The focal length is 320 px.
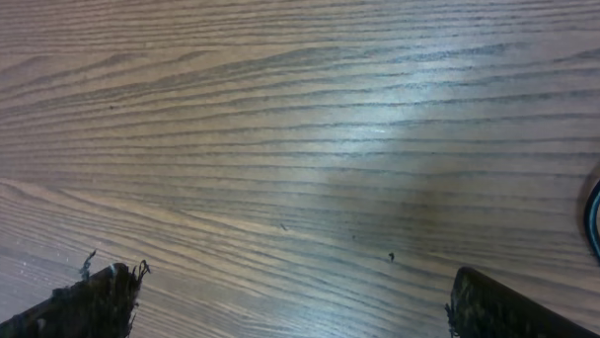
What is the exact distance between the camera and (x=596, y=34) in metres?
0.15

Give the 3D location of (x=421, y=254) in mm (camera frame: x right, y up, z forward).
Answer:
(73, -51, 192)

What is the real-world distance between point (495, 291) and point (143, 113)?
0.26 m

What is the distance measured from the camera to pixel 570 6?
0.508ft

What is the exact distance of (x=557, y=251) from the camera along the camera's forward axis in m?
0.17

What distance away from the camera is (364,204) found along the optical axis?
0.20 m

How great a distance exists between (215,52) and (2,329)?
0.20 m

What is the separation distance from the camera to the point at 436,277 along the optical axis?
0.19 m

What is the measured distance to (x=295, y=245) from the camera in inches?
8.63

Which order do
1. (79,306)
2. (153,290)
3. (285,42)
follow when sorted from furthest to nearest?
(153,290) > (285,42) > (79,306)

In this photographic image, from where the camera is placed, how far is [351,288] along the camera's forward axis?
209 millimetres

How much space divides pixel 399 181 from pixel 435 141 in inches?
1.20

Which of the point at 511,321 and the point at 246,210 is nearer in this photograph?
the point at 511,321

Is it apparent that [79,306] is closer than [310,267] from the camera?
Yes

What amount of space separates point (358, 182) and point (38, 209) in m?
0.31

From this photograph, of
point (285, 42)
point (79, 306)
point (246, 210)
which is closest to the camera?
point (79, 306)

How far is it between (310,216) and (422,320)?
93mm

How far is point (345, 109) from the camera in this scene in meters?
0.20

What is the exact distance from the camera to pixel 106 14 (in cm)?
25.5

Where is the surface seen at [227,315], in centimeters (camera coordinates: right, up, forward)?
(-5.5, -11.2, 24.5)

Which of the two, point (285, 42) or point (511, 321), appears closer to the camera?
point (511, 321)

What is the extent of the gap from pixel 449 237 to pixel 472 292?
0.349ft

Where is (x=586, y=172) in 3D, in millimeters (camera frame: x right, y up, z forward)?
(144, -2, 160)
